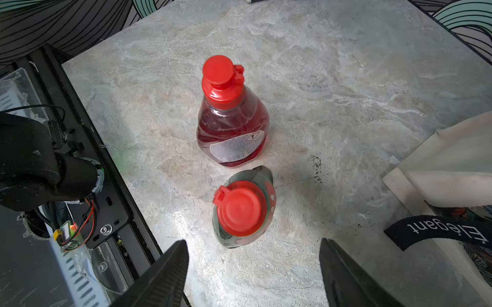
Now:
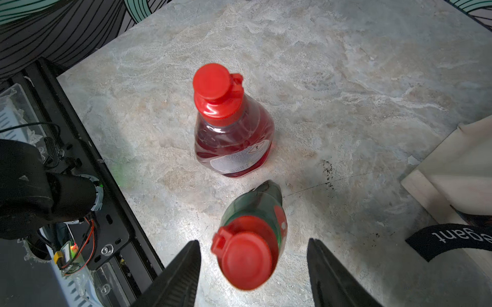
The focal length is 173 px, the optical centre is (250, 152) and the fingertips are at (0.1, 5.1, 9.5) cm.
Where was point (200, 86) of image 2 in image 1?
[208, 72]
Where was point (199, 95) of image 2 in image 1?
[206, 80]
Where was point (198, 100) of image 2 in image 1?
[205, 85]
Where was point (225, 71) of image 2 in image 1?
[229, 61]
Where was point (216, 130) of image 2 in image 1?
[218, 114]
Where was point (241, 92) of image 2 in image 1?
[242, 81]
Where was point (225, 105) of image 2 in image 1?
[228, 91]
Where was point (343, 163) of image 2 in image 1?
[331, 159]
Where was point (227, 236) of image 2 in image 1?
[226, 191]
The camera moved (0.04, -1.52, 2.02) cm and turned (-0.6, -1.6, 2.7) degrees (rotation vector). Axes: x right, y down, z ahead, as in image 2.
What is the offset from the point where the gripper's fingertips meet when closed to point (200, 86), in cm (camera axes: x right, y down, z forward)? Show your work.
Same point in image 1: (208, 72)
Lens distortion: small, but non-square pixels can throw off triangulation
Depth ≈ 9.5 cm
Right of the camera ≈ -2.8 cm
Down from the camera ≈ -3.4 cm
From the fingertips = (right, down, depth) - fingertips = (-2.8, -3.4, 9.5) - (0.1, 5.1, 9.5) = (-2.9, -8.5, 0.0) cm
Would the fingertips close on that exact spot? no
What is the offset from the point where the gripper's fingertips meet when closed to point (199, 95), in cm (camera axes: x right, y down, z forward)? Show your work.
Same point in image 1: (206, 80)
Lens distortion: small, but non-square pixels can throw off triangulation
Depth ≈ 9.5 cm
Right of the camera ≈ -2.8 cm
Down from the camera ≈ -2.9 cm
From the fingertips = (right, down, depth) - fingertips = (-2.8, -2.9, 9.5) - (0.1, 5.1, 9.5) = (-2.9, -8.0, 0.0) cm
Would the fingertips close on that exact spot? no
